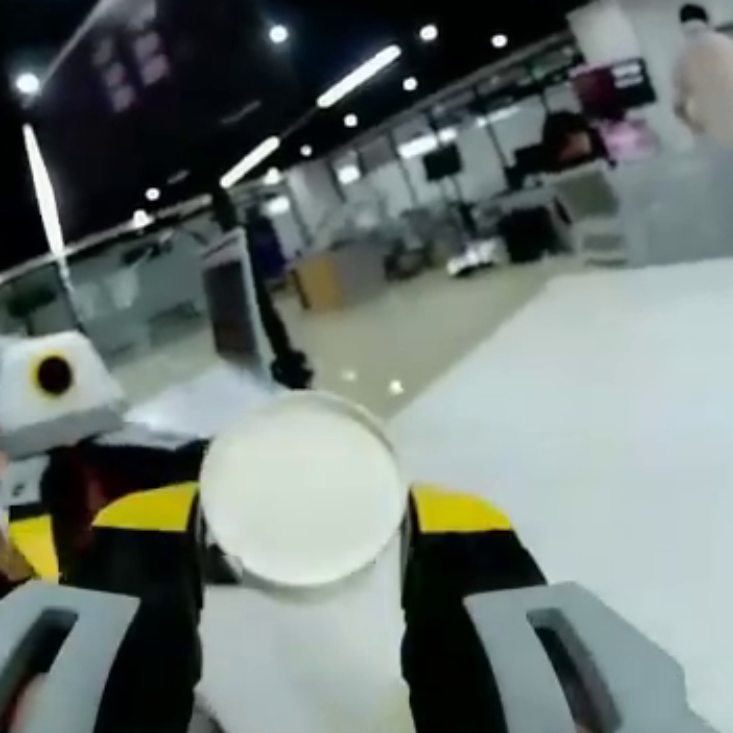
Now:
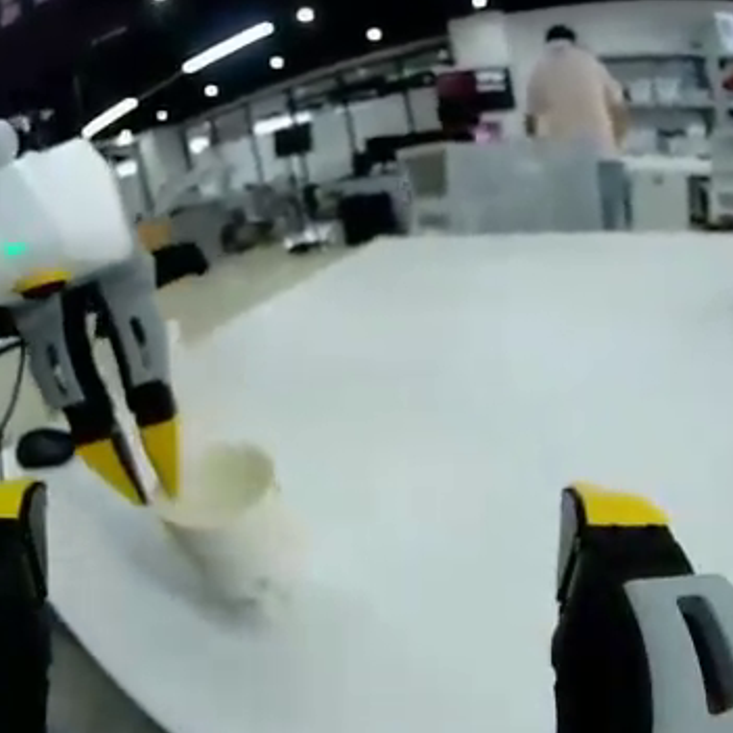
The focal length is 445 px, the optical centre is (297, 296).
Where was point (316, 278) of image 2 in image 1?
[494, 340]
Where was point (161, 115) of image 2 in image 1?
[306, 150]
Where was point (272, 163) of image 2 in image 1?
[425, 188]
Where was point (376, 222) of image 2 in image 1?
[537, 236]
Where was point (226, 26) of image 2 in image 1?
[353, 55]
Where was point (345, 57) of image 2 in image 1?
[476, 67]
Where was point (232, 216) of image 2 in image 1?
[393, 245]
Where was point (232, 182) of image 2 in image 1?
[388, 211]
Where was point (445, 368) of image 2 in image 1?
[648, 468]
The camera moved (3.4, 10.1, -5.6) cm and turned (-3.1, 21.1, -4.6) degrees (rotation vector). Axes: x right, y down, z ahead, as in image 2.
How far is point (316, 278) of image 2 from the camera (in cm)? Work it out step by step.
In image 1: (494, 340)
Lens distortion: too large to triangulate
Depth ~ 105.6 cm
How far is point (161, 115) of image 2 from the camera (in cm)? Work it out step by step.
In image 1: (306, 150)
Lens distortion: too large to triangulate
Depth ~ 549.3 cm
